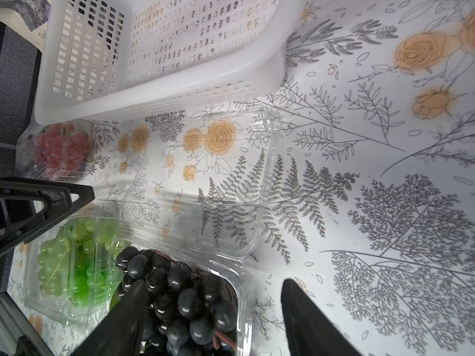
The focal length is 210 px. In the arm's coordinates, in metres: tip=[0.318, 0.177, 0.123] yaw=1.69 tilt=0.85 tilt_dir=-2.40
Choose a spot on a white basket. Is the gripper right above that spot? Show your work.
White basket: pixel (144, 52)
Going straight down, the gripper lands at: (279, 256)
Gap right in the picture: about -0.198 m
Gap up in the picture: about 0.278 m
Picture right, in the arm's axes = (cos(yaw), sin(yaw)) = (cos(1.69), sin(1.69)) = (-0.119, 0.993)
Picture up, in the arm's axes = (-sin(yaw), cos(yaw)) = (-0.993, -0.119)
Move = gap right * picture right + gap up * picture up = -0.198 * (-0.119, 0.993) + 0.278 * (-0.993, -0.119) = (-0.252, -0.230) m
New position = tip + move = (0.318, 0.177) + (-0.252, -0.230) = (0.066, -0.053) m
Distance to move = sqrt((-0.252)^2 + (-0.230)^2) = 0.341 m
Lined up (within 0.02 m)? 0.341 >= 0.02, so no
